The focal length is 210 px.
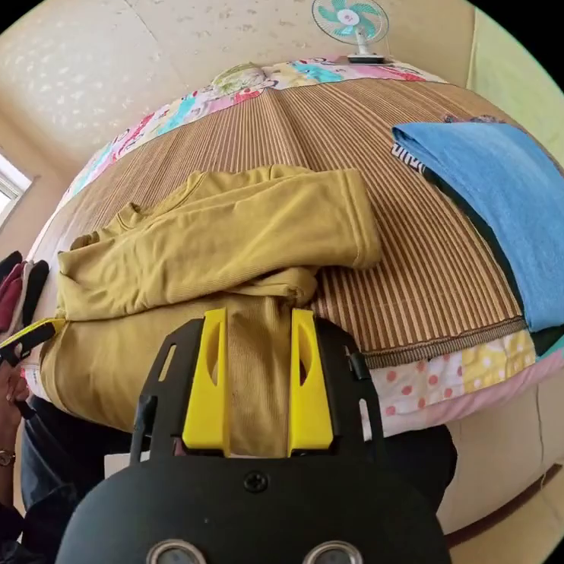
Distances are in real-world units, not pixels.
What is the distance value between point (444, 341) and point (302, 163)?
0.275m

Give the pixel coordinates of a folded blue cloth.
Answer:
(514, 204)

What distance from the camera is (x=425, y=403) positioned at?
0.142 m

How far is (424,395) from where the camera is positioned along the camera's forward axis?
0.471 feet

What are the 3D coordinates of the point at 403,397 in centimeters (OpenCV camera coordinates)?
(10.6, 9.1, 14.7)

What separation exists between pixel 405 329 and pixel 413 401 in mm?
62

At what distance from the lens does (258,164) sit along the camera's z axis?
1.132 ft

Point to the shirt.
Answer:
[225, 233]

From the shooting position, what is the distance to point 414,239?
0.208m

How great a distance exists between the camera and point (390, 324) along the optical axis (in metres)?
0.169

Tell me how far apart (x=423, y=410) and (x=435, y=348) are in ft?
0.180

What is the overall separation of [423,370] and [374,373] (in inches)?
1.78

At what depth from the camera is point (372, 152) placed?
0.990 feet

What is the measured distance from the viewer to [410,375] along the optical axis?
0.150 meters

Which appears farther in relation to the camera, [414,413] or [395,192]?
[395,192]

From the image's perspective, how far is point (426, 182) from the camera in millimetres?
252

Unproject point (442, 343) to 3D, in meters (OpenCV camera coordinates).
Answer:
(0.139, 0.045, 0.149)

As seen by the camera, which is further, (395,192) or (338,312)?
(395,192)
